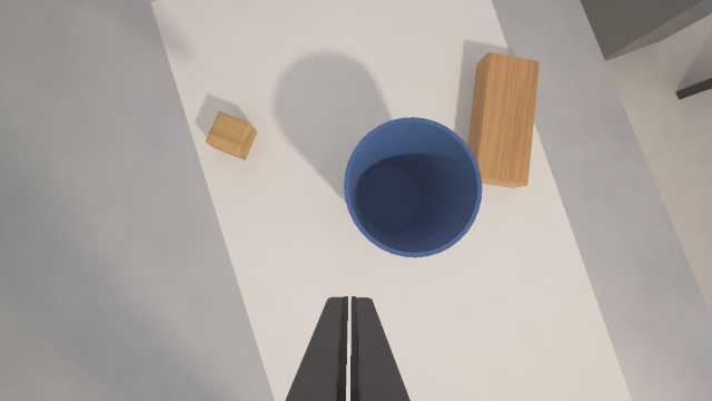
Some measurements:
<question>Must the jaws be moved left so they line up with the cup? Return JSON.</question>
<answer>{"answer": false}</answer>
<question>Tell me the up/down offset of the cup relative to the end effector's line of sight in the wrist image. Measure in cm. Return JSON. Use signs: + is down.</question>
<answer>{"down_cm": -1}</answer>
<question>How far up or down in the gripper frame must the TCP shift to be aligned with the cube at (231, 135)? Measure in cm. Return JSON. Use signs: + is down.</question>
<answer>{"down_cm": -6}</answer>
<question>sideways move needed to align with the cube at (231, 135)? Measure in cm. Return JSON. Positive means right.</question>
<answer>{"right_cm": -9}</answer>
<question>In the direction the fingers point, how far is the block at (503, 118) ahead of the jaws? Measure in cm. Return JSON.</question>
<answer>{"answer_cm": 19}</answer>
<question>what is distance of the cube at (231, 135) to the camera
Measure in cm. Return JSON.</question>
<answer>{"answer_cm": 27}</answer>
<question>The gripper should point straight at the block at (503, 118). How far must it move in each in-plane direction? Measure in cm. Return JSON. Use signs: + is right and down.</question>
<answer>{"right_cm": 13, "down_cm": -7}</answer>
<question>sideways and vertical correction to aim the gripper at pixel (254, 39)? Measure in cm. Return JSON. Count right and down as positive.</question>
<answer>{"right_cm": -9, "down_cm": -14}</answer>
